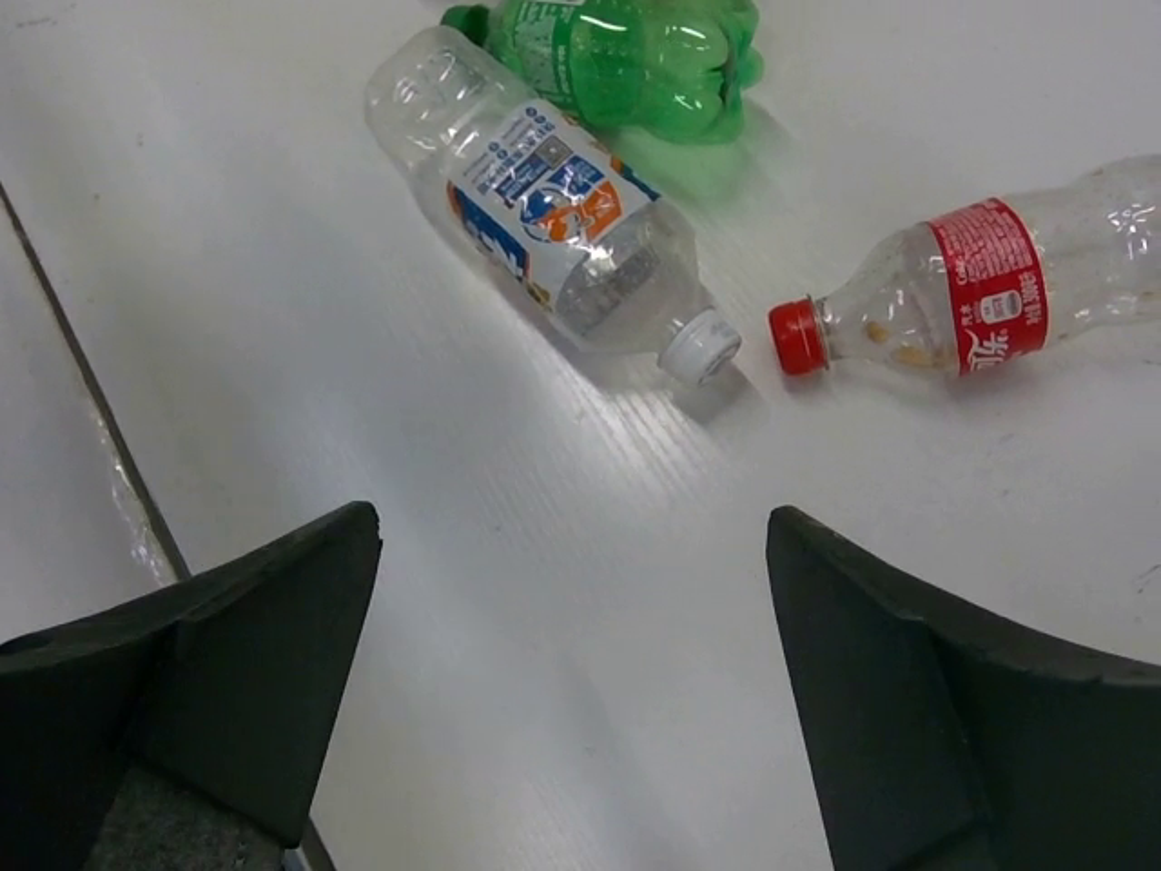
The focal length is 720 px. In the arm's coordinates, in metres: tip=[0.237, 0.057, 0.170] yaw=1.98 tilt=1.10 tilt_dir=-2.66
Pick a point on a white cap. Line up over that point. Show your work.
White cap: at (708, 343)
Where the gripper would land: (637, 557)
Offset right in the image ≈ 0.032 m
Offset up in the image ≈ 0.078 m
Image right, in the arm's axes = (cos(yaw), sin(yaw)) = (cos(1.98), sin(1.98)) = (-0.398, 0.917)
Image up, in the arm's axes = (-sin(yaw), cos(yaw)) = (-0.917, -0.398)
Move = offset right * image right + offset up * image up = 0.032 * (-0.398, 0.917) + 0.078 * (-0.917, -0.398) = (-0.084, -0.002) m
Goal = tip + move = (0.237, 0.057) + (-0.084, -0.002) = (0.153, 0.055) m
Length of the move = sqrt((-0.084)^2 + (-0.002)^2) = 0.084 m
Lined up before the move (within 0.02 m)? 0.084 >= 0.02, so no
